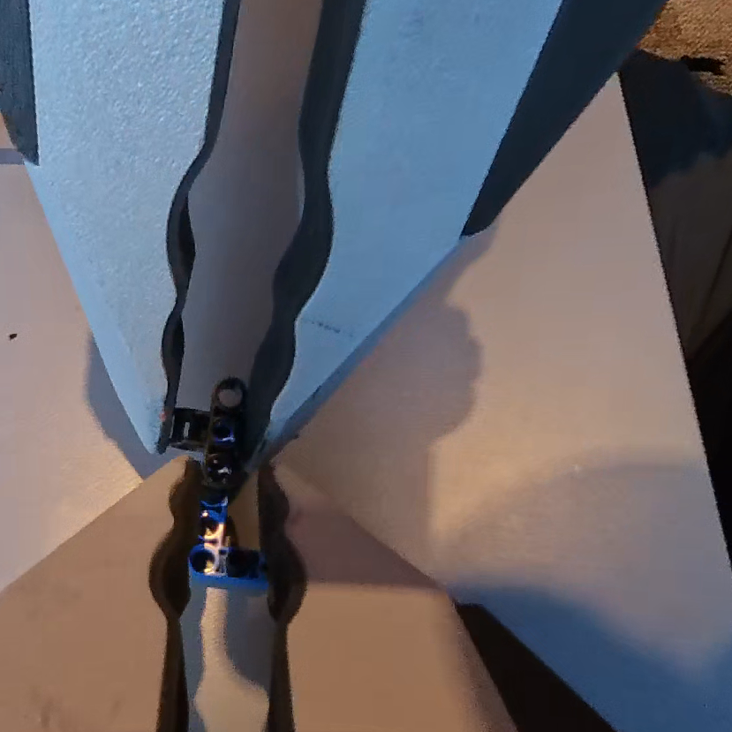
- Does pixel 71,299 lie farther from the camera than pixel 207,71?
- Yes
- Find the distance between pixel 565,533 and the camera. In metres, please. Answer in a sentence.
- The camera is separated from pixel 565,533 by 0.180 m.
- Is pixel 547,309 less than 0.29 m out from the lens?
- Yes
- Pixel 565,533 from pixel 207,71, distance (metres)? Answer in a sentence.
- The Euclidean distance from pixel 565,533 to pixel 207,71 measures 0.131 m.
